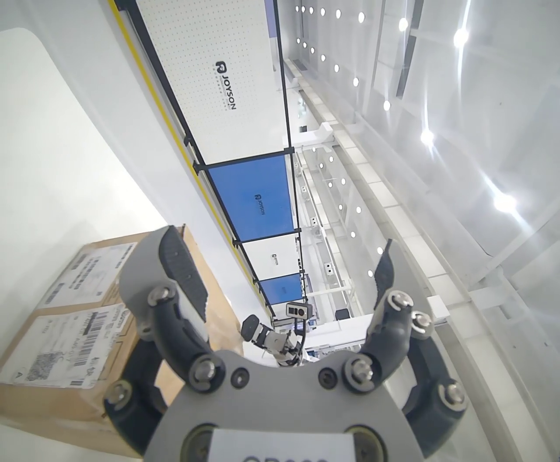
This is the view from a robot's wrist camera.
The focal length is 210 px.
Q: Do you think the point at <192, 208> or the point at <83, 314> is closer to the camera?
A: The point at <83, 314>, I think.
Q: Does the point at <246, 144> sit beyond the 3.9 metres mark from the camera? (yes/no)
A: No
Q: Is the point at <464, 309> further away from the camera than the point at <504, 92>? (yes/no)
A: Yes
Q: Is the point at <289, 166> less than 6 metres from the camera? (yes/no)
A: Yes
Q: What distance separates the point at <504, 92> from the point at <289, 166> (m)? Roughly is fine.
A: Straight line: 5.3 metres.
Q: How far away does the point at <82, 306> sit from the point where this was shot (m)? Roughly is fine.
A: 0.2 metres from the camera.
